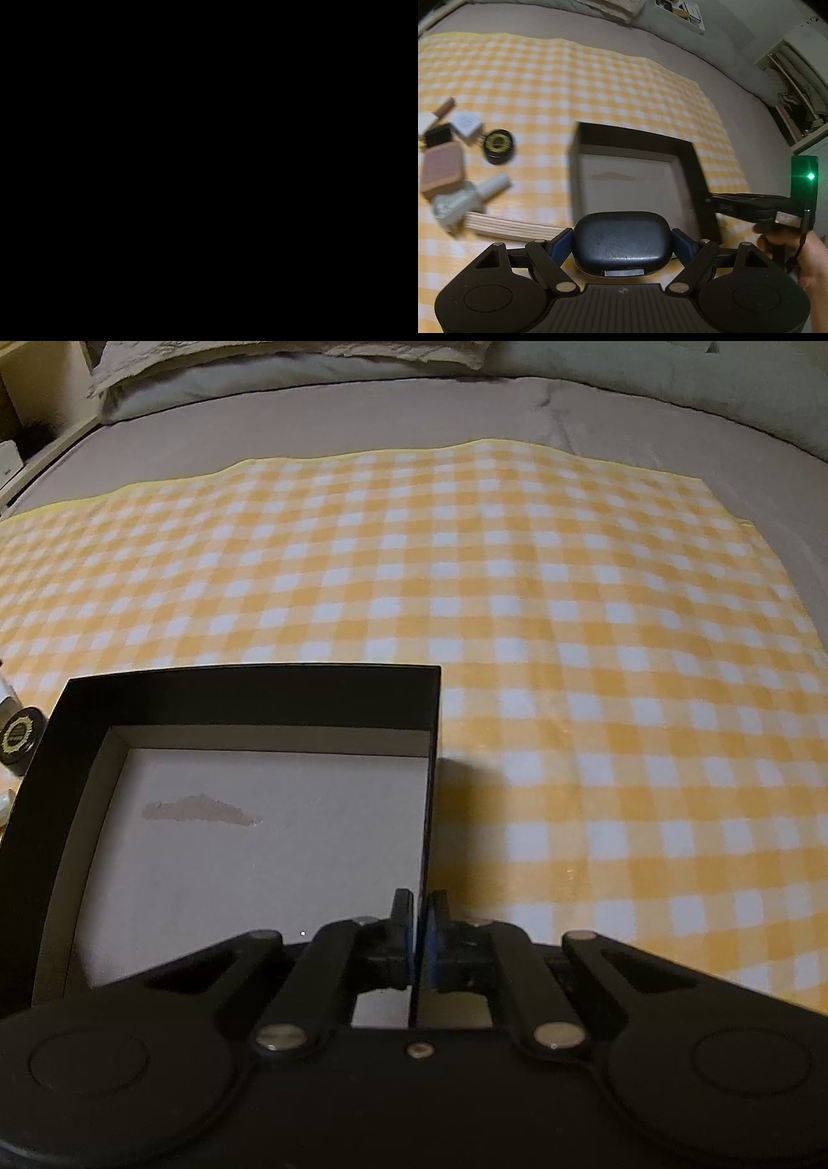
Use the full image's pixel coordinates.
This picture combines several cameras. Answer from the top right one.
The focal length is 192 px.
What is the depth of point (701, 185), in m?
0.279
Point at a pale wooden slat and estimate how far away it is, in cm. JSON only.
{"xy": [515, 228], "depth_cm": 17.0}
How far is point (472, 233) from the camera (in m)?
0.167
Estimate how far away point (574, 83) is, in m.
0.342
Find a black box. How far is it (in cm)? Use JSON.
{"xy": [696, 174], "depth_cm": 28.7}
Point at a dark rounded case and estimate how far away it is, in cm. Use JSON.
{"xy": [621, 244], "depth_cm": 11.7}
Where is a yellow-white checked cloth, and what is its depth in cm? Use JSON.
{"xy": [571, 84], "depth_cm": 33.7}
